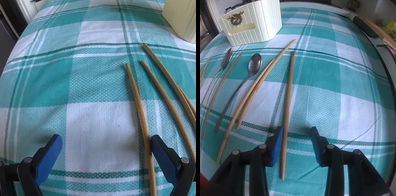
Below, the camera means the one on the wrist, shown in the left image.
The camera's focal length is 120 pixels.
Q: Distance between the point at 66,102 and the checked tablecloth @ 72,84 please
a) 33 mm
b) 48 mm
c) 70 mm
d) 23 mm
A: d
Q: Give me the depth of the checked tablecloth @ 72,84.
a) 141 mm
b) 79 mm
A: a
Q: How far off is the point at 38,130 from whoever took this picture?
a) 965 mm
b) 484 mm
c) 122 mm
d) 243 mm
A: c
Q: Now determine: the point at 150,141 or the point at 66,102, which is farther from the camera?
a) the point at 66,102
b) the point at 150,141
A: a
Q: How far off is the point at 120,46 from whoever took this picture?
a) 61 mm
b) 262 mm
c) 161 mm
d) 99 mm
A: c
